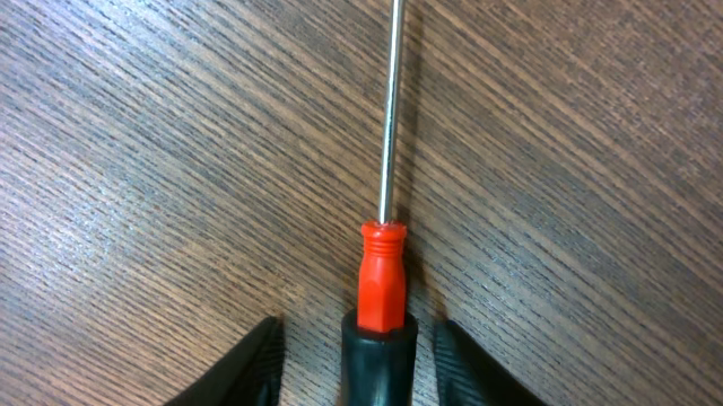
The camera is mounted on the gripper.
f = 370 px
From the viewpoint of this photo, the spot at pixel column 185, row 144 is 8.8 centimetres away.
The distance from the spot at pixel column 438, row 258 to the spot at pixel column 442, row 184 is 1.9 centimetres.
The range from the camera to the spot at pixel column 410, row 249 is 9.3 centimetres.
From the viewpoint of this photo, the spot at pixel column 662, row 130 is 8.7 centimetres away.
